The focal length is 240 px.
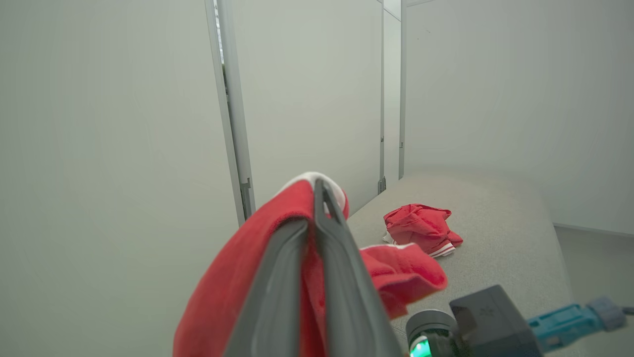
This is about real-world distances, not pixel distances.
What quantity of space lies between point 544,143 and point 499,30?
0.543m

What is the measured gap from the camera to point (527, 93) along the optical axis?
1.044 meters

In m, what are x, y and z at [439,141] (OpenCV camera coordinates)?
(0.675, -0.163, 1.339)

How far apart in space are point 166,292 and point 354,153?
1034 millimetres

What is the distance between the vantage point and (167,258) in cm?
59.2

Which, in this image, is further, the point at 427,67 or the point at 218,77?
the point at 427,67

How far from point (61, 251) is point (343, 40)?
3.903 ft

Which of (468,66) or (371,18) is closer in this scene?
(468,66)

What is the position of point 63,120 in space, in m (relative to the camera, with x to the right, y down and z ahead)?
(-0.460, -0.090, 0.416)

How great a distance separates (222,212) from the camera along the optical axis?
71.2 centimetres

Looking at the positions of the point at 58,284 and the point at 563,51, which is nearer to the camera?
the point at 58,284

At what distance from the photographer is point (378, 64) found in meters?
1.461

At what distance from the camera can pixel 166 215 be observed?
1.912 feet

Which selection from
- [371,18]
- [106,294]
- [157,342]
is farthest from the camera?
[371,18]

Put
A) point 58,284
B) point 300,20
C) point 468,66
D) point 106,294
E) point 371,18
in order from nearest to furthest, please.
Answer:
1. point 58,284
2. point 106,294
3. point 300,20
4. point 468,66
5. point 371,18

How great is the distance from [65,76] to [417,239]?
2.391 feet

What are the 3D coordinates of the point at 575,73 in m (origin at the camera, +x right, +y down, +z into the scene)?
(1.040, -0.390, 0.921)

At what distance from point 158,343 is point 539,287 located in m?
0.861

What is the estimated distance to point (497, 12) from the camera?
3.386 ft

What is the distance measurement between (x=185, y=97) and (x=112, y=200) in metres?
0.282

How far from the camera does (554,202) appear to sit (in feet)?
3.551

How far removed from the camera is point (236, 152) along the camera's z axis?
74.2 cm

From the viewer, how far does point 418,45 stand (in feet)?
4.204
